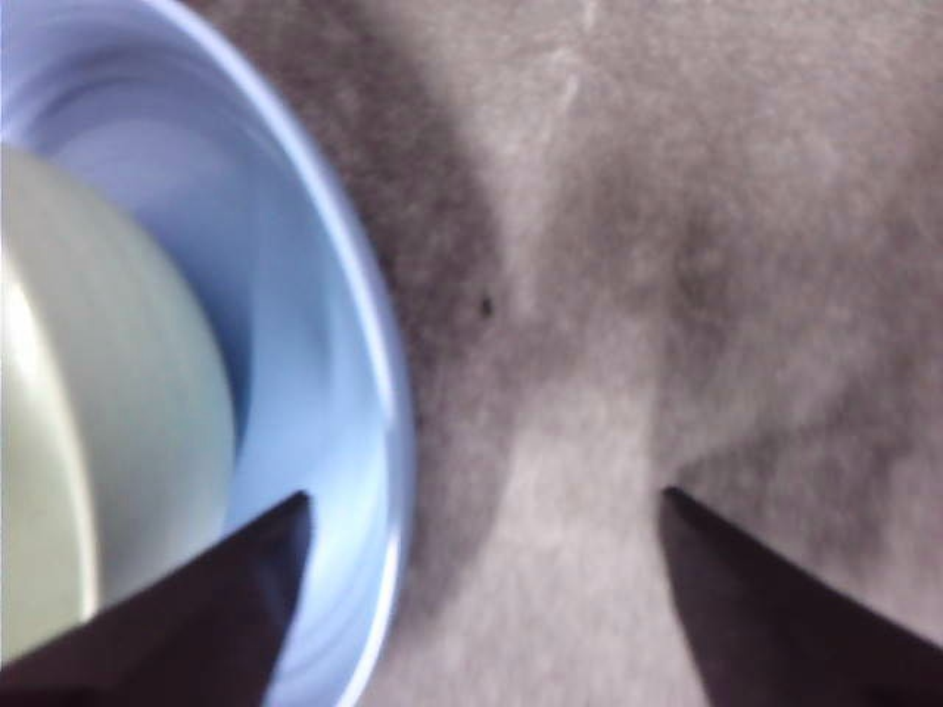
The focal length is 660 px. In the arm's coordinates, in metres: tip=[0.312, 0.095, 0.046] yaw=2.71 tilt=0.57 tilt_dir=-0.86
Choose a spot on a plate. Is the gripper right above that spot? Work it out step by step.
Plate: at (125, 92)
Where the gripper would land: (532, 481)
Offset right in the picture ~ -0.110 m
Offset up in the picture ~ 0.087 m
Picture right, in the arm's axes = (cos(yaw), sin(yaw)) = (cos(2.71), sin(2.71)) = (-0.908, 0.418)
Picture up, in the arm's axes = (-sin(yaw), cos(yaw)) = (-0.418, -0.908)
Move = offset right * picture right + offset up * picture up = -0.110 * (-0.908, 0.418) + 0.087 * (-0.418, -0.908) = (0.064, -0.125) m
Target = tip + move = (0.312, 0.095) + (0.064, -0.125) = (0.376, -0.030) m
Length of the move = sqrt(0.064**2 + (-0.125)**2) = 0.140 m
Lined up (within 0.02 m)? 0.140 >= 0.02, so no
